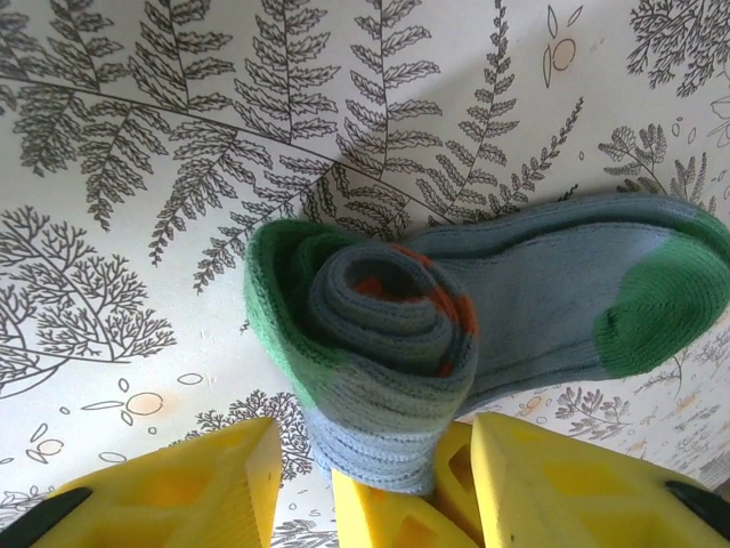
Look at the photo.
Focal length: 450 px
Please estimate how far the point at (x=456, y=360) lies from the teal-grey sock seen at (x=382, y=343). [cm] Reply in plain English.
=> The distance is about 2.0 cm.
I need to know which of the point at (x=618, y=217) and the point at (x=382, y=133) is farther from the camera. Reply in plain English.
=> I think the point at (x=618, y=217).
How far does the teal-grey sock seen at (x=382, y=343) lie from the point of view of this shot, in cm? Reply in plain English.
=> I'd say 9.7 cm.
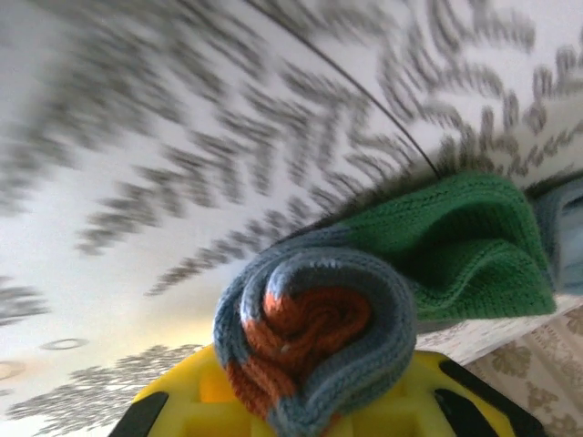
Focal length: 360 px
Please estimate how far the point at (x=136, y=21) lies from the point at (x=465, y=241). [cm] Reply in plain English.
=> The distance is about 7.1 cm.
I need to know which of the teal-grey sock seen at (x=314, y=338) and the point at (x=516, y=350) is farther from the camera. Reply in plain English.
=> I think the point at (x=516, y=350).
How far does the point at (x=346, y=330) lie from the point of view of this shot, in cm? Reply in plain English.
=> I'd say 6.3 cm.
